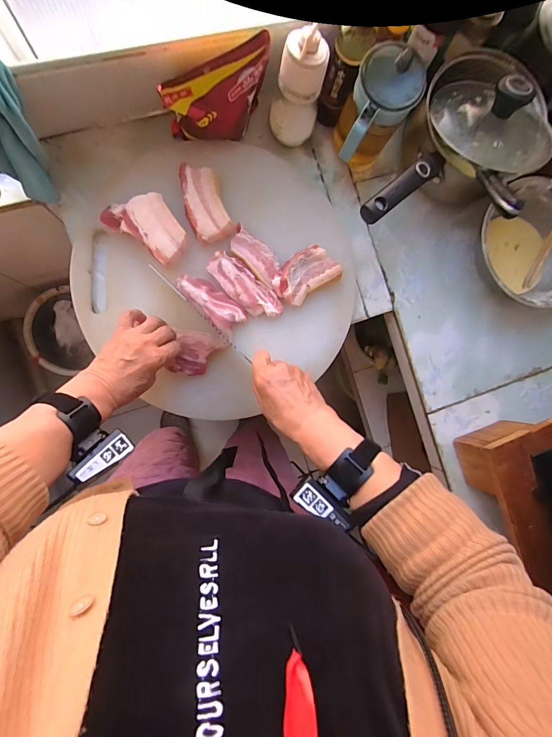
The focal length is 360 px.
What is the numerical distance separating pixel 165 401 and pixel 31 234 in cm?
72.7

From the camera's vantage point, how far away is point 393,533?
0.331 m

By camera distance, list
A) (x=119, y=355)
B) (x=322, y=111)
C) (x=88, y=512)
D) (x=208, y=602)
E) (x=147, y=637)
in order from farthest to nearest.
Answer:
(x=322, y=111) > (x=119, y=355) > (x=88, y=512) > (x=208, y=602) > (x=147, y=637)

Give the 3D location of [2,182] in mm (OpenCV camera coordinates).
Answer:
(-432, -293, 570)

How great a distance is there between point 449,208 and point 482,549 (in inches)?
22.13

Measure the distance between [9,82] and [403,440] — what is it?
0.937 meters

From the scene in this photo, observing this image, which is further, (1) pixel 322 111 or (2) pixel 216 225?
(1) pixel 322 111

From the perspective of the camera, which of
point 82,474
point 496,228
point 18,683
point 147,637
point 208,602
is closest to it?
point 18,683

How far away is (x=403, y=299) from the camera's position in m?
0.619

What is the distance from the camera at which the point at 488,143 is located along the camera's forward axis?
1.627 feet

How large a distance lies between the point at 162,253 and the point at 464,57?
1.748ft

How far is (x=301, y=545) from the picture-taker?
0.258m

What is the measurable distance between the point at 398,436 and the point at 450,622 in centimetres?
67.5

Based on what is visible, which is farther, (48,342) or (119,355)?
(48,342)

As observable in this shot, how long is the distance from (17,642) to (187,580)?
0.272 ft

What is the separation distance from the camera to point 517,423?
0.600 m

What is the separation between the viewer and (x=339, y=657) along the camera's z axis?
0.630 feet

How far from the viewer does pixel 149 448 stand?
0.707m

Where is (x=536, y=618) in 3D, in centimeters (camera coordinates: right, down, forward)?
(18.3, 17.5, 25.4)

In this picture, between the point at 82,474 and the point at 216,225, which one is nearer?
the point at 82,474

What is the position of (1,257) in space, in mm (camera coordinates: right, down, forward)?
(-682, -274, 897)

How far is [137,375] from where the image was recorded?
1.429ft

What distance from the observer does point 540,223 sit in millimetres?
638
